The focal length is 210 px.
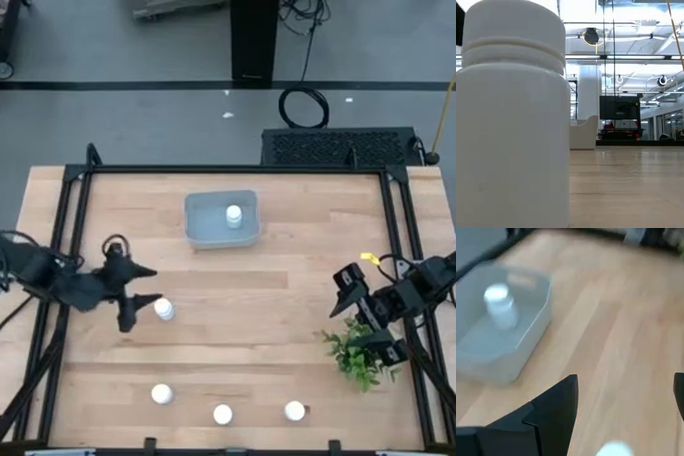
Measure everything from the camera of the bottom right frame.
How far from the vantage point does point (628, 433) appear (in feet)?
0.888

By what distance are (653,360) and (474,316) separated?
13.07 inches

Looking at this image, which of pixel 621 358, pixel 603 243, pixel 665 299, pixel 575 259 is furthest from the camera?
pixel 603 243

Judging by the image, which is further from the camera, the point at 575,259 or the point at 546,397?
the point at 575,259

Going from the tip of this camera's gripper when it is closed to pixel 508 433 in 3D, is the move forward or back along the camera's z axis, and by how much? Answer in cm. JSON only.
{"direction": "back", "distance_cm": 5.8}

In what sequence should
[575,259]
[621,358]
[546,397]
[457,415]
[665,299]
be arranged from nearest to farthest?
[546,397] → [457,415] → [621,358] → [665,299] → [575,259]

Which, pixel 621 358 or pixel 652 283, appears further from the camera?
pixel 652 283

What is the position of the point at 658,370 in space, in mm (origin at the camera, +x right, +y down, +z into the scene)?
(151, 49, 329)

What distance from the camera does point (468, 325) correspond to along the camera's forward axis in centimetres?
39.4

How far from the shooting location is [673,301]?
1.450 feet

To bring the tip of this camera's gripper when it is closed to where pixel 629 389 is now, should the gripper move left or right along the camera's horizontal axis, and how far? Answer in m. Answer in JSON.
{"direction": "right", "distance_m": 0.065}

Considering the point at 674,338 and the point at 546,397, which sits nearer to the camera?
the point at 546,397

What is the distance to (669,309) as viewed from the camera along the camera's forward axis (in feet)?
1.399

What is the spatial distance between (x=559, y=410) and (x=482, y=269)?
1.238ft

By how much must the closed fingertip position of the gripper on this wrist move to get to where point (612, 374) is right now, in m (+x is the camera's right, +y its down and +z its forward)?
(0.041, 0.033, 0.225)

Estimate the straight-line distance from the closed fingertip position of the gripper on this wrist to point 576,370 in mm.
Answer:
236

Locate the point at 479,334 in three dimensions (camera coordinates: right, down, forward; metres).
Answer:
(-0.157, -0.014, 0.393)

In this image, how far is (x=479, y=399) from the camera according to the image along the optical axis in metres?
0.318

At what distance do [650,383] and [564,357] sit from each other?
15.1 centimetres

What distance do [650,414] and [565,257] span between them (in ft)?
1.513

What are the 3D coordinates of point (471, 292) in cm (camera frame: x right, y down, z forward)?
(-16.7, -8.5, 38.5)

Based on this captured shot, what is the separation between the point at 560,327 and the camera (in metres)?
0.403

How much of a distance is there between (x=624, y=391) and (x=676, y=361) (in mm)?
115

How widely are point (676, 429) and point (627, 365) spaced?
12.2cm

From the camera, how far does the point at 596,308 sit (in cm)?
43.5

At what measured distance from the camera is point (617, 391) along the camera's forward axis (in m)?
0.311

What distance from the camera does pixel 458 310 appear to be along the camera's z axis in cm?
37.2
